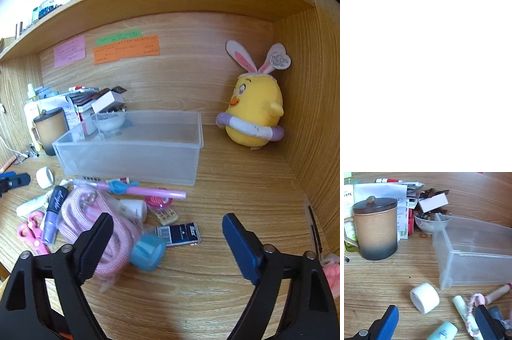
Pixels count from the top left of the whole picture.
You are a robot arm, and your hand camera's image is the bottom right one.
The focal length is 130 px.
Which would the camera see as farther away: pixel [383, 298] or the brown lidded mug at [375, 229]? That would be the brown lidded mug at [375, 229].
Measure how far the brown lidded mug at [375, 229] and pixel [400, 264] are from each other. Answer in m. That's roughly 0.086 meters.
Does the gap between the lens and pixel [400, 264] exceed 0.16 meters? Reply YES or NO. YES
How far is pixel [500, 193] from where the picture was taken? Answer in m. 0.372 meters, roughly.
Are the camera and the bowl at [430, 224] separated by more than 0.5 meters? Reply YES or NO. NO
Give the depth of pixel [394, 319] relative to the camera. Answer in m. Estimated at 0.095 meters.
Tell me the distance between the bowl at [430, 224] and pixel [392, 258]. Answer in m. My estimate is 0.131 meters.
Say which is nearer to the lens: pixel [392, 258] or pixel [504, 295]. Should be pixel [504, 295].
